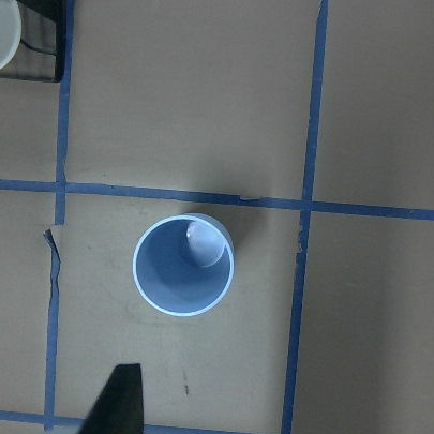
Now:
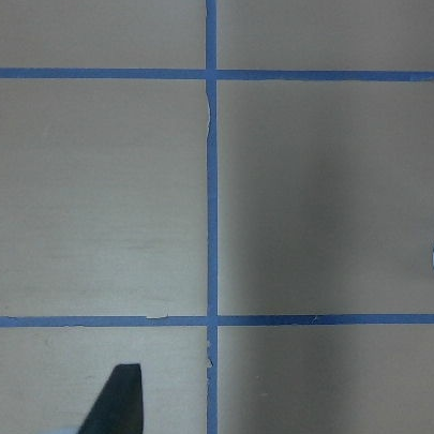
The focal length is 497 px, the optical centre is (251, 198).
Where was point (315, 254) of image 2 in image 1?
[417, 146]
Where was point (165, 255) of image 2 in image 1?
[264, 135]
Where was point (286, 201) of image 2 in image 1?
[392, 90]
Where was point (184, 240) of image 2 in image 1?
[285, 122]
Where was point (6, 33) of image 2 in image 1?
out of view
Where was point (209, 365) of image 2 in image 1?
[299, 250]
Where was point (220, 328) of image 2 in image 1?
[313, 213]
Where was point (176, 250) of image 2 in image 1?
[276, 131]
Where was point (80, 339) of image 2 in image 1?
[174, 212]
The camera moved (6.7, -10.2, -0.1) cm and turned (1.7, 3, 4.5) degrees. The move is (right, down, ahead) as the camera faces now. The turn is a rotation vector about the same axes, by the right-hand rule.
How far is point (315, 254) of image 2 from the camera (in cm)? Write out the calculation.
Same point in image 1: (417, 146)
Lens distortion: small
Corrected for the turn = (417, 146) rotated by (-1.7, -3, -4.5) degrees = (384, 150)
Parallax in y = 150 - 254 = -104 px
Pixels from centre = 150 - 198 = -48 px
Depth = (focal length * move down - pixels from centre * move ahead) / parallax = (497 * (-10.2) - (-48) * (-0.1)) / (-104) = (-5069.4 - 4.8) / (-104) = -5074.2 / (-104) = 48.8 cm
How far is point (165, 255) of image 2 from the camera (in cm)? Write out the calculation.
Same point in image 1: (264, 135)
Lens distortion: small
Corrected for the turn = (264, 135) rotated by (-1.7, -3, -4.5) degrees = (234, 150)
Parallax in y = 150 - 255 = -105 px
Pixels from centre = 150 - 198 = -48 px
Depth = (focal length * move down - pixels from centre * move ahead) / parallax = (497 * (-10.2) - (-48) * (-0.1)) / (-105) = (-5069.4 - 4.8) / (-105) = -5074.2 / (-105) = 48.3 cm
